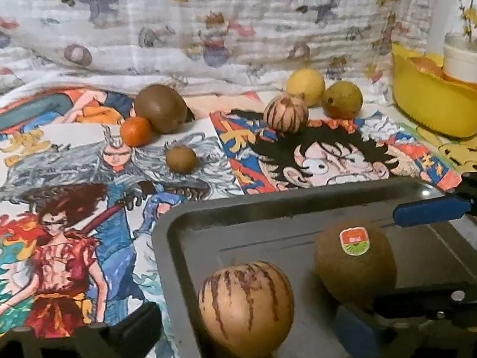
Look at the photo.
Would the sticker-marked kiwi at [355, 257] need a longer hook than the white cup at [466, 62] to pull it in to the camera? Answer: no
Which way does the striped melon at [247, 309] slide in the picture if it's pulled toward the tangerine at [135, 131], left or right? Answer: left
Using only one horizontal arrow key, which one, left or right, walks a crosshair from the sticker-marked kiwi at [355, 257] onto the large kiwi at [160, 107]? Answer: left
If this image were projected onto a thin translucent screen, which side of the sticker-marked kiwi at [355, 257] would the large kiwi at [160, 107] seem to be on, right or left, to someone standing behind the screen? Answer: right
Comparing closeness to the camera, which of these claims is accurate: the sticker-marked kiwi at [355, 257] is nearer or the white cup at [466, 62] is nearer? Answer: the sticker-marked kiwi is nearer
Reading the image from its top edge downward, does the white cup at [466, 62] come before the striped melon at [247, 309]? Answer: yes
